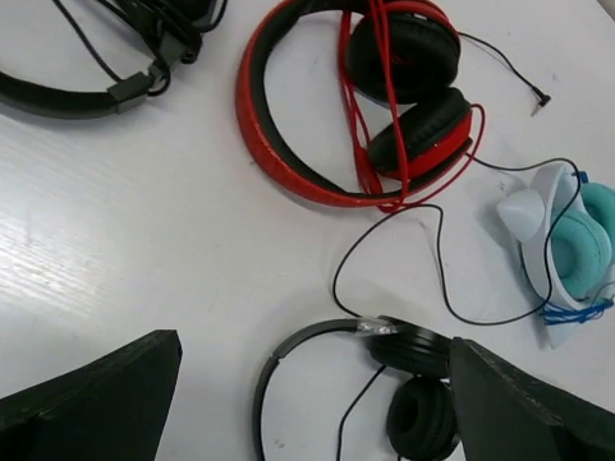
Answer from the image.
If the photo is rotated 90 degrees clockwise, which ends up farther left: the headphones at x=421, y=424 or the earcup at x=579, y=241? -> the headphones
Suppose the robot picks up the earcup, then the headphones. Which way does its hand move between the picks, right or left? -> left
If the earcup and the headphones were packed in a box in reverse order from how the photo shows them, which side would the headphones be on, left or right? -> right
